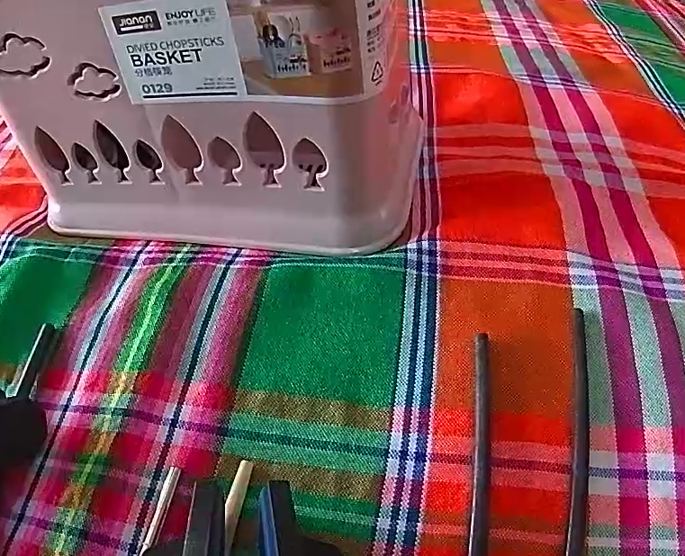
### i need the depth for point [422, 59]
a: 278 mm
b: 139 mm
a: 278 mm

### i need the depth for point [356, 481]
a: 38 mm
b: 126 mm
c: 70 mm
d: 21 mm
b: 126 mm

### i need the depth for point [241, 15]
a: 239 mm
b: 130 mm
b: 130 mm

### i need the depth for point [584, 76]
a: 264 mm
b: 25 mm
c: 120 mm
d: 55 mm
a: 264 mm

### i need the depth for point [620, 303]
a: 155 mm
b: 79 mm
a: 155 mm

